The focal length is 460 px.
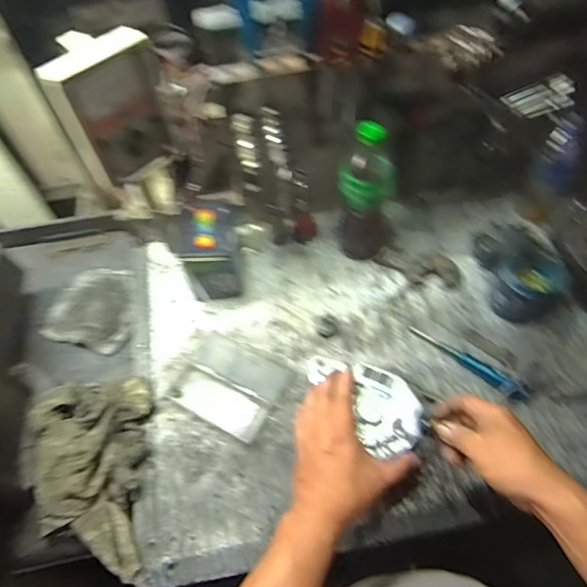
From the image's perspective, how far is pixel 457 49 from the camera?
62.1 cm

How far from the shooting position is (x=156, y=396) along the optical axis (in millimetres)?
751

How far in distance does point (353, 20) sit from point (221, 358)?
0.533m

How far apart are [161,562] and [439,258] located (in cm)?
64.8

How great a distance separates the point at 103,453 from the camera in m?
0.667

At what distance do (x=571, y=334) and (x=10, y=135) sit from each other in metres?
1.402

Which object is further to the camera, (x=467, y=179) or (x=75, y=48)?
(x=467, y=179)

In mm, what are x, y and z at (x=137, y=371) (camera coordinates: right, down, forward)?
(-262, 131, 782)

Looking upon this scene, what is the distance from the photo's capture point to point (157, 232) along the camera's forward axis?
86.3cm

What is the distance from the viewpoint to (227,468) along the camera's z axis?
2.266ft

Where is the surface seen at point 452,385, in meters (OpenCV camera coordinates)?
(0.254, 0.148, 0.739)

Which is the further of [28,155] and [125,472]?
[28,155]

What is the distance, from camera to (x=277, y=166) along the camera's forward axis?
658 millimetres

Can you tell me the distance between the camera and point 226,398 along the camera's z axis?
2.515ft

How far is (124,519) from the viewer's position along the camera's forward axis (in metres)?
0.660

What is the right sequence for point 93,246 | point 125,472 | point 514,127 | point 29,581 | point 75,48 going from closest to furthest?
point 75,48 < point 125,472 < point 514,127 < point 93,246 < point 29,581

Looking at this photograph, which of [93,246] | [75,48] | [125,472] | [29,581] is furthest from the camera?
[29,581]

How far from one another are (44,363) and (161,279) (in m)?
0.248

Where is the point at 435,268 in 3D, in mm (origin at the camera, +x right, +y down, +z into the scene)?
(255, -44, 831)

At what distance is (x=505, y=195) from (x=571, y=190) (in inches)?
4.68

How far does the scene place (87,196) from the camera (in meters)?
1.370

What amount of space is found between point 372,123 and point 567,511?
1.710 ft
